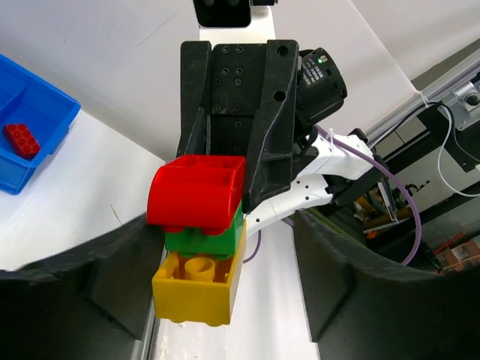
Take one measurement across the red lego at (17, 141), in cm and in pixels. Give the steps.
Physical span ≈ 3.6 cm
Edges: (11, 146), (30, 134)
Span in the image = sqrt((30 - 11)^2 + (146 - 134)^2) = 22 px
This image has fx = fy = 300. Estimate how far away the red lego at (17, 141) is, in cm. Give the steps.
Depth = focal length * physical span / span in the image = 300 * 3.6 / 22 = 49.1 cm
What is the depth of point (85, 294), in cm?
6.8
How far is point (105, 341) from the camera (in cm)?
7.9
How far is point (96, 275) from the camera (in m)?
0.073
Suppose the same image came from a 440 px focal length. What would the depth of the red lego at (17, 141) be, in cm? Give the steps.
Depth = focal length * physical span / span in the image = 440 * 3.6 / 22 = 72.0 cm
